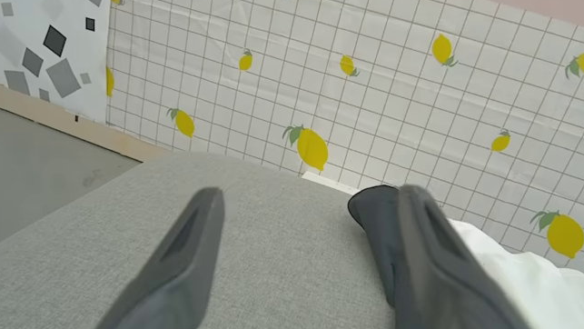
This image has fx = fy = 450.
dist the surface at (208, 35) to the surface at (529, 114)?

Approximately 726 millimetres.

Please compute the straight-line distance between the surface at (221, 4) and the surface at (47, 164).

Approximately 625 millimetres.

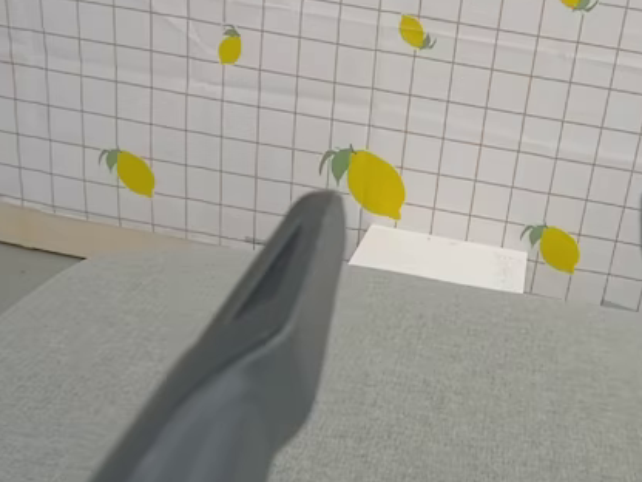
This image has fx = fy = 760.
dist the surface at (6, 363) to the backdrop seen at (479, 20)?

Approximately 654 millimetres.

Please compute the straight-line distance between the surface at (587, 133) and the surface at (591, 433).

Approximately 618 millimetres.

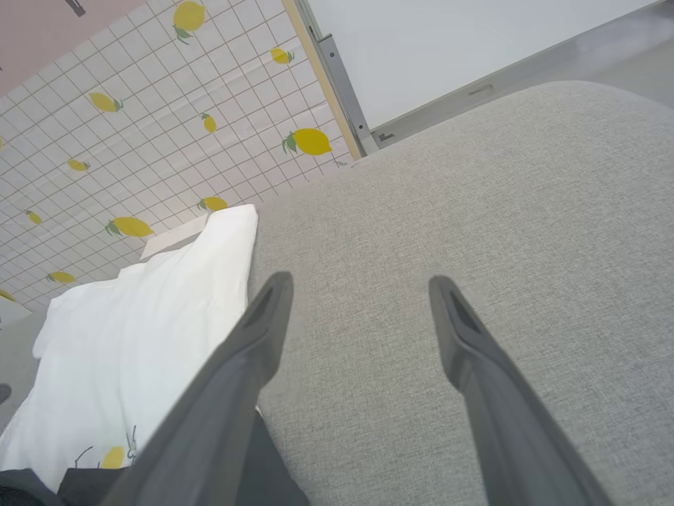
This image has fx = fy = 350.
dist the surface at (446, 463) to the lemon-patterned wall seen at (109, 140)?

Approximately 1003 millimetres.

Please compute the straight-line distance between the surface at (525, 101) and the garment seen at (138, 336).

Approximately 509 millimetres.

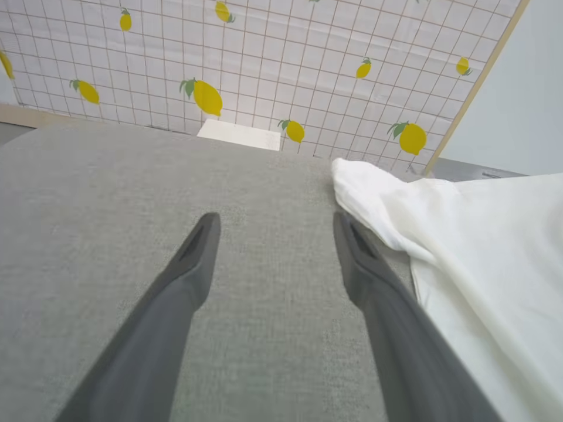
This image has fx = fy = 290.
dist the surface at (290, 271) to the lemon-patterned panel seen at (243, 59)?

Approximately 660 millimetres.

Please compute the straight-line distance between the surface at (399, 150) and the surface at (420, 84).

Approximately 192 millimetres.

